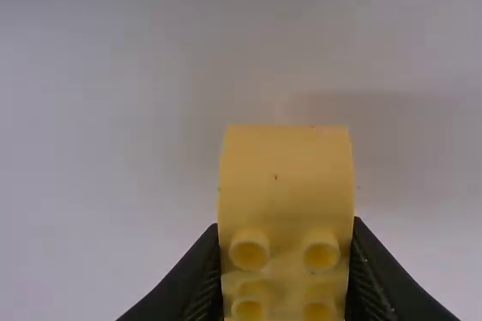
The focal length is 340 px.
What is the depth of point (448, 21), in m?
0.098
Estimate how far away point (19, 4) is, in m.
0.093
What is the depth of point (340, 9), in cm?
9.6
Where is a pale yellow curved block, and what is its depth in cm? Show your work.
Location: (286, 210)
Opposite edges: (218, 223), (352, 223)
Size in the image = 352 - 218 = 134 px
Actual size ~ 3.1 cm
Depth = focal length * actual size / size in the image = 340 * 3.1 / 134 = 7.9 cm
